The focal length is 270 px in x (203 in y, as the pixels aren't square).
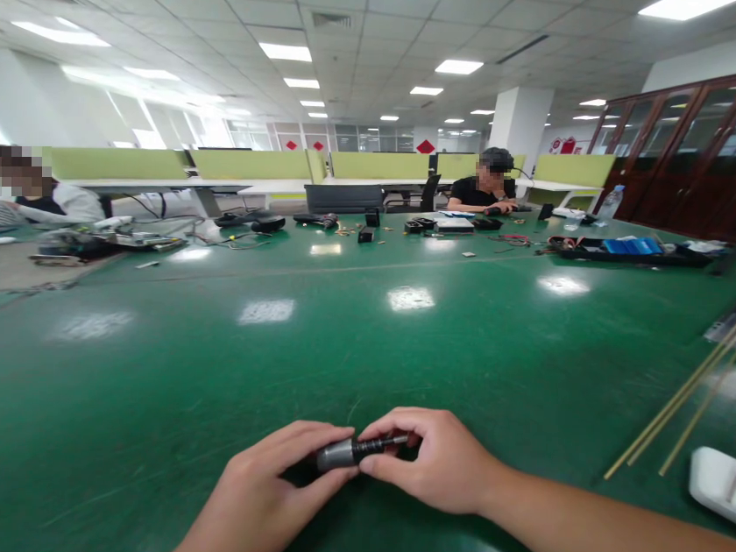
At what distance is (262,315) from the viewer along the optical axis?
22.50 inches

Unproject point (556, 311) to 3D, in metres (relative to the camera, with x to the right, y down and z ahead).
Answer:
(0.391, 0.098, 0.512)

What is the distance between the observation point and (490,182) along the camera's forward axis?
5.163 feet

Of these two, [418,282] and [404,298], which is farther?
[418,282]

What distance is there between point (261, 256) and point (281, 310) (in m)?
0.411

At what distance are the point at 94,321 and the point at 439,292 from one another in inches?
27.02

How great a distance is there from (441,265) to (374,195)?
1.198m

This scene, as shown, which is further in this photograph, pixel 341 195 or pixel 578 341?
pixel 341 195

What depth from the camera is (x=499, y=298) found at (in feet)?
1.880

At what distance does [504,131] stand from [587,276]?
625.3cm

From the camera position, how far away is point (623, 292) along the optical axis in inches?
22.19

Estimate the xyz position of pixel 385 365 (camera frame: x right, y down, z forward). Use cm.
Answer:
(2.9, 18.1, 41.1)

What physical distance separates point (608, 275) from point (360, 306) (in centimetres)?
67.8

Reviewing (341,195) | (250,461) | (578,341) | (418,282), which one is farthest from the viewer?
(341,195)

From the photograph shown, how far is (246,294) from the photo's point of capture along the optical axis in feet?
2.171

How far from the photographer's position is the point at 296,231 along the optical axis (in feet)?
3.946

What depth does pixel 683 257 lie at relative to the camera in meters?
0.705

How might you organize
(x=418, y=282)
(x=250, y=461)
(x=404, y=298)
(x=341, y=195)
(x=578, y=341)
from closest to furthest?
(x=250, y=461)
(x=578, y=341)
(x=404, y=298)
(x=418, y=282)
(x=341, y=195)

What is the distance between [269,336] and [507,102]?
22.452ft

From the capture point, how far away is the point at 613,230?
44.43 inches

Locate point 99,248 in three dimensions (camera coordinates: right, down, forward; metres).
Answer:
(-0.824, -0.112, 0.998)

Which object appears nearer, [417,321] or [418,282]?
[417,321]

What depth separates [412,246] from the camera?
0.965 meters
